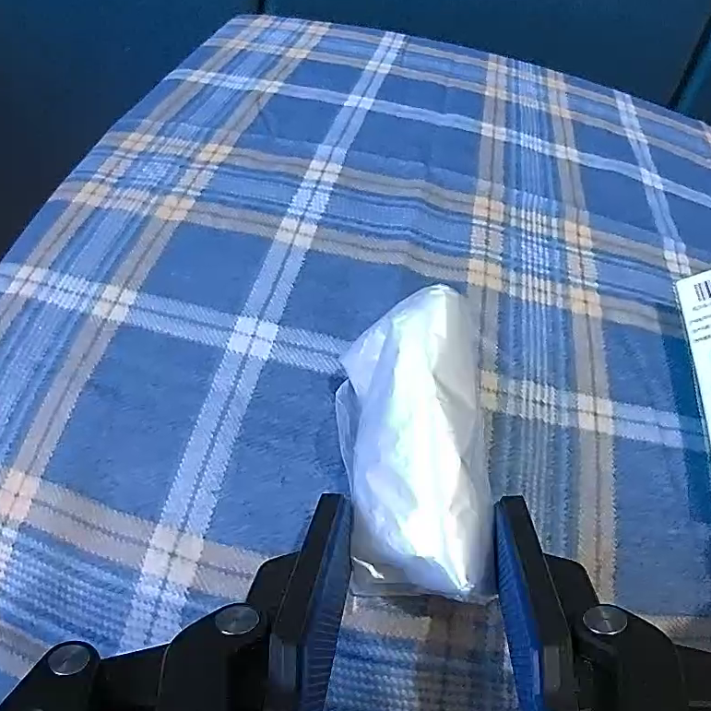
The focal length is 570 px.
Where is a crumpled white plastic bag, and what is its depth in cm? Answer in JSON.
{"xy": [417, 433], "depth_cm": 11.7}
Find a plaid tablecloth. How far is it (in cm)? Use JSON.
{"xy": [183, 306], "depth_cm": 16.4}
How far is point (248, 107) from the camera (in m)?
0.239
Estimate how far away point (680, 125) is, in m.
0.327
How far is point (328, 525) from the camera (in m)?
0.107
